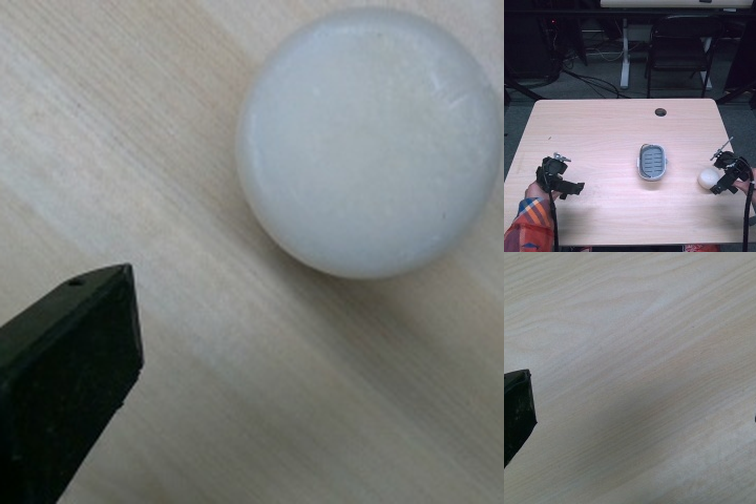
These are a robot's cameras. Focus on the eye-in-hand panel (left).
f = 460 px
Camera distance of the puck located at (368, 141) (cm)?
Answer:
10.4 centimeters
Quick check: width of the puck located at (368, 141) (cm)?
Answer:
6.0 centimeters
